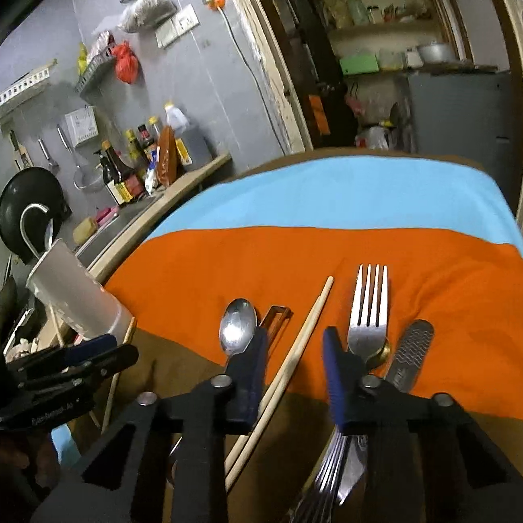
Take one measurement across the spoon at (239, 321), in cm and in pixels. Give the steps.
Actual span: about 4.3 cm
Endpoints: (225, 353), (249, 301)
Apparent span = sqrt((249 - 225)^2 + (353 - 301)^2) = 57 px
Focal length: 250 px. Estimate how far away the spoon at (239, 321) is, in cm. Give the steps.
Depth = focal length * actual span / apparent span = 250 * 4.3 / 57 = 18.9 cm
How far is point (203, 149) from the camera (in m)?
0.67
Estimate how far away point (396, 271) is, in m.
0.18
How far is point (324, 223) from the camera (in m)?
0.24
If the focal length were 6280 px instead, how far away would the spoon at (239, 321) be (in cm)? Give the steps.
Depth = focal length * actual span / apparent span = 6280 * 4.3 / 57 = 473.8 cm
